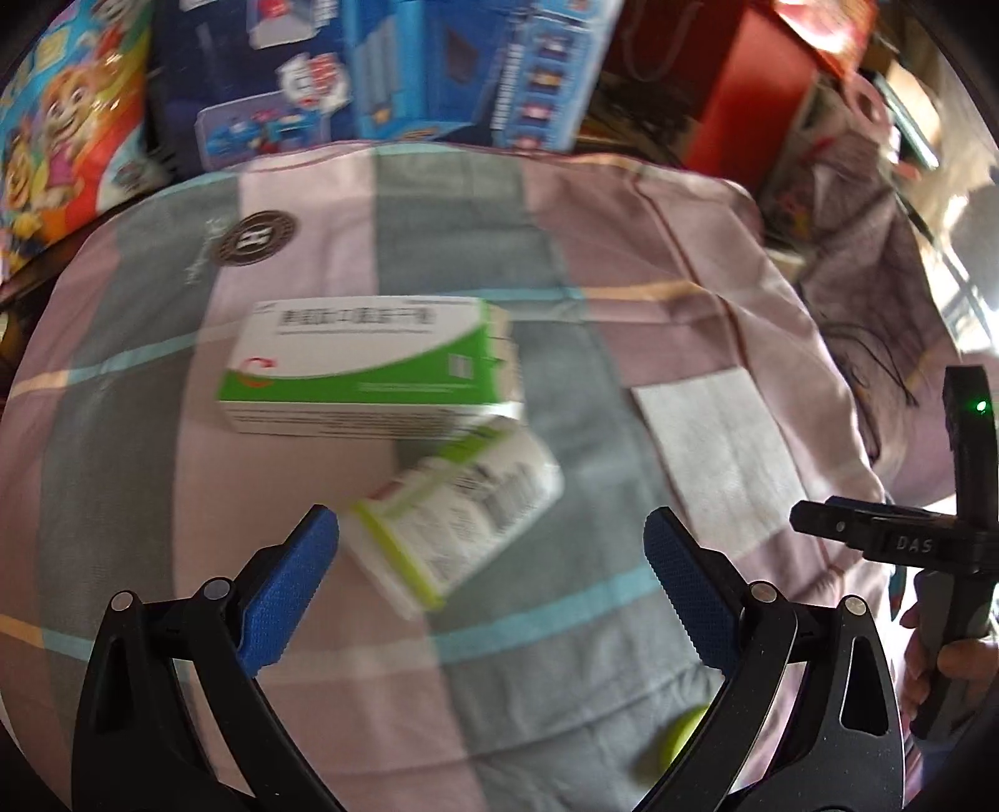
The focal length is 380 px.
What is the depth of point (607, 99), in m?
0.55
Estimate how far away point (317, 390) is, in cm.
17.3
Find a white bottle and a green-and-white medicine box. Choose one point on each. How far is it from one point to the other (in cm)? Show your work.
White bottle: pixel (438, 523), depth: about 13.4 cm
Green-and-white medicine box: pixel (397, 368), depth: about 18.6 cm
Gap across the image: about 6.7 cm
Depth gap = 18.6 - 13.4 = 5.2 cm
Distance = sqrt(gap across the image^2 + depth gap^2) = sqrt(6.7^2 + 5.2^2) = 8.5 cm
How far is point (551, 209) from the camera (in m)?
0.35
